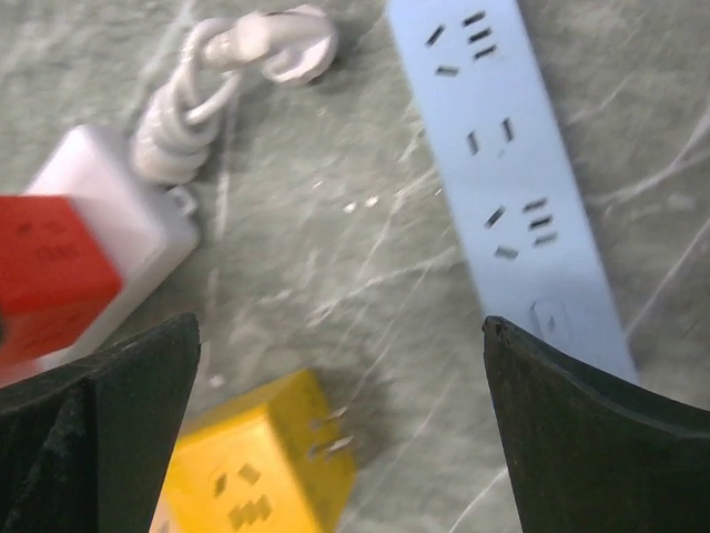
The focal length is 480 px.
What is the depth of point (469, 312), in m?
0.209
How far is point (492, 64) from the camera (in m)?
0.168
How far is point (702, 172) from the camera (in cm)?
17.6
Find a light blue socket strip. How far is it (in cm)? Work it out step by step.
Location: (462, 39)
Edges: (451, 211), (572, 172)
Size in pixels = √((572 - 451)² + (211 - 172)²) = 127 px
Real size ≈ 4.3 cm
Depth = focal length × real size / size in pixels = 480 × 4.3 / 127 = 16.3 cm
